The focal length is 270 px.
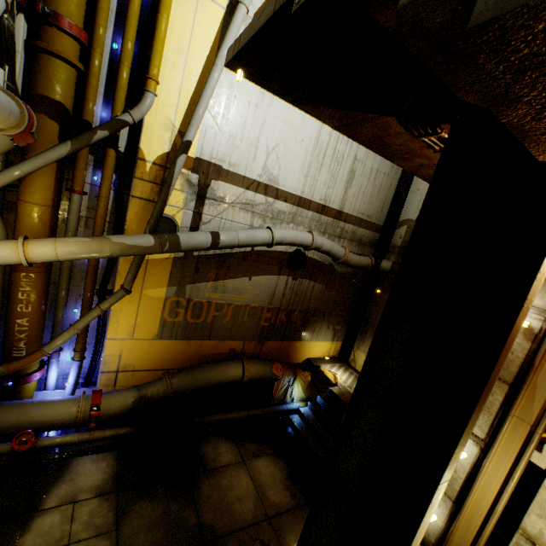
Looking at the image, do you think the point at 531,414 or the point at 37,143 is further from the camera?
the point at 37,143

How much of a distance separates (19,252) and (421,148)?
758cm

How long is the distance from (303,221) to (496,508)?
8.40 metres

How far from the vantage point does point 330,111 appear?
4.16 meters

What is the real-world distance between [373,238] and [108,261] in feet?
31.8

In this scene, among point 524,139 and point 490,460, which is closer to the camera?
point 524,139

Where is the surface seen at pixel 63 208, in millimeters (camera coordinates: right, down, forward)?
(-5173, -1591, 6742)

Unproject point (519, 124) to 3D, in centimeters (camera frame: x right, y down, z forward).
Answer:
(170, -103, 188)

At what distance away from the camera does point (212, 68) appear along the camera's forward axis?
657 cm

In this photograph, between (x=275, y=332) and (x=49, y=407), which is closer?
(x=49, y=407)

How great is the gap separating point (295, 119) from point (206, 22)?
3.20 metres

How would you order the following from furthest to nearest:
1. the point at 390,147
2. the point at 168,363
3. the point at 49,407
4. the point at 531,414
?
the point at 168,363 > the point at 49,407 > the point at 531,414 > the point at 390,147

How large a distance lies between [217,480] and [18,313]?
616 centimetres

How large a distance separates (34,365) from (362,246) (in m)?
11.3

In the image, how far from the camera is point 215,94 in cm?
718

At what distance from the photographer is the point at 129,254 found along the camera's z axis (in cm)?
628

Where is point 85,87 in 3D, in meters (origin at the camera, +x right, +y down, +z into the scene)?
(-4.12, -4.09, 6.01)

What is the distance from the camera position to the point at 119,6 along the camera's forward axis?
616 cm

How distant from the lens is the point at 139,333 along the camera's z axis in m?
8.06

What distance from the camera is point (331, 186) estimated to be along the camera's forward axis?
32.0 ft

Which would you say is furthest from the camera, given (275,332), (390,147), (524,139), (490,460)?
(275,332)

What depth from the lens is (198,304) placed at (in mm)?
8680

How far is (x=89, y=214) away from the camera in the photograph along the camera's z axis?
7020mm
